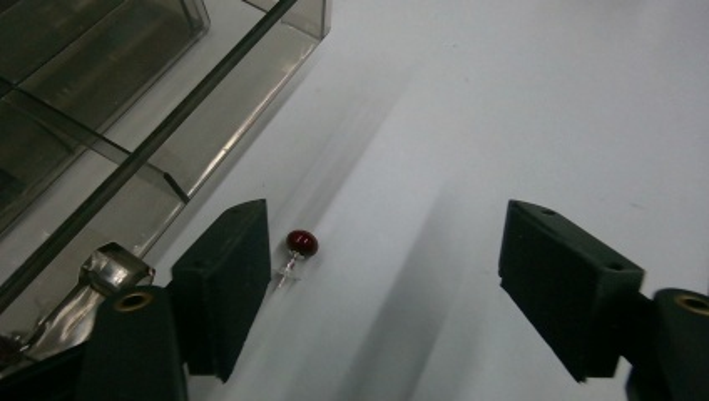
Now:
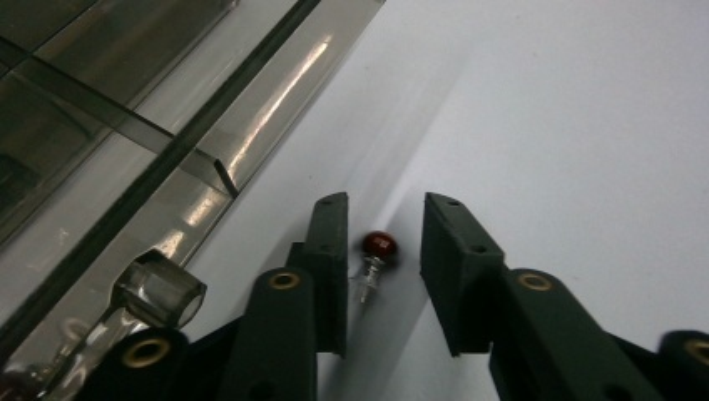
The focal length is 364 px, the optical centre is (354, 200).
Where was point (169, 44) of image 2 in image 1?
[142, 69]
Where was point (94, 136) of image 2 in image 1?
[73, 150]
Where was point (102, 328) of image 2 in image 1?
[71, 301]
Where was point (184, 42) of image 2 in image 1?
[156, 67]
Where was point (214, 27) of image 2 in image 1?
[185, 53]
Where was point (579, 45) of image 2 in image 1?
[505, 72]
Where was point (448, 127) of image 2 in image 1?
[386, 143]
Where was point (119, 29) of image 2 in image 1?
[97, 59]
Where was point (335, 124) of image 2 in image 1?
[287, 140]
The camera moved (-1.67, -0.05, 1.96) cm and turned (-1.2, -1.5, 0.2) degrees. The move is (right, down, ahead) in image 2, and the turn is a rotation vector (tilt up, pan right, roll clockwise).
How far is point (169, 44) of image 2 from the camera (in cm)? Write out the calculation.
Same point in image 1: (142, 69)
Lens distortion: small
Without the rotation = (142, 69) rotated by (1.2, 1.5, -0.2) degrees = (153, 63)
Parallax in y = 63 − 44 = 19 px
Pixels from centre = 63 − 200 = -137 px
Depth = (focal length × move down − pixels from centre × move ahead) ÷ parallax = (364 × (-0.05) − (-137) × 1.96) ÷ 19 = (-18.2 − (-268.52)) ÷ 19 = 250.32 ÷ 19 = 13.2 cm
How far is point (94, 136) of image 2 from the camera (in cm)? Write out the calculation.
Same point in image 1: (73, 150)
Lens distortion: small
Without the rotation = (73, 150) rotated by (1.2, 1.5, -0.2) degrees = (87, 144)
Parallax in y = 144 − 136 = 8 px, too small to triangulate
Depth ≈ 11.9 cm
